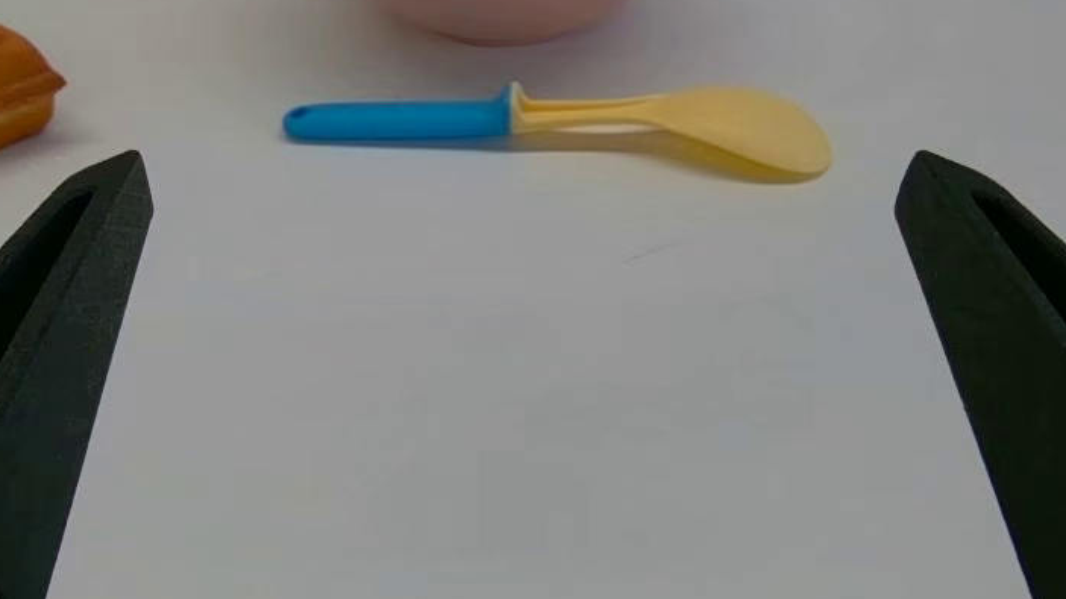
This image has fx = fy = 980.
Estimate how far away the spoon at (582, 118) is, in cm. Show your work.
Real size ≈ 15.8 cm
Edge pixels: (367, 102), (825, 137)
Apparent size = √((825 − 367)² + (137 − 102)²) = 459 px
Distance from the camera = focal length × real size / apparent size = 980 × 15.8 / 459 = 33.7 cm
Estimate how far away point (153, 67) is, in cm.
39.9
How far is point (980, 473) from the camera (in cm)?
23.0
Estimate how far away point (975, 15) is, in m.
0.40
